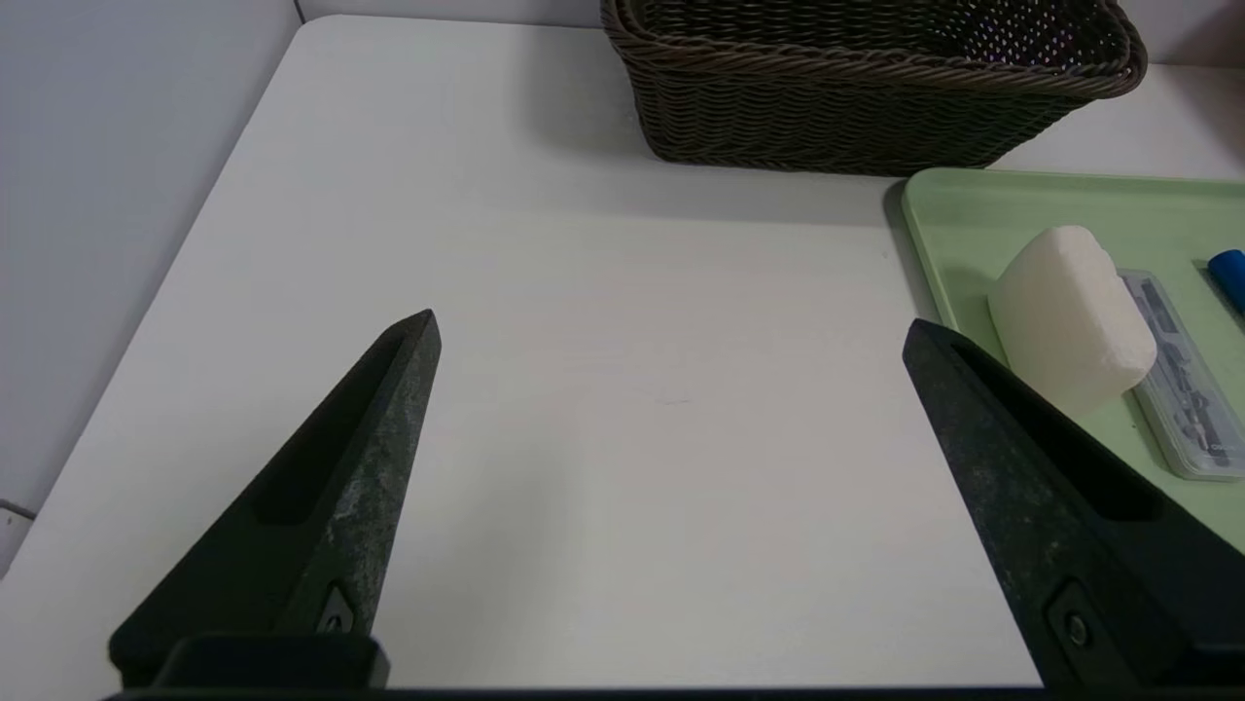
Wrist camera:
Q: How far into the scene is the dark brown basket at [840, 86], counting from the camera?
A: roughly 33 cm
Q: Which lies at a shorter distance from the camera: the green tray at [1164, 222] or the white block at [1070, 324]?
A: the white block
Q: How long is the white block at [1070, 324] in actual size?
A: roughly 8 cm
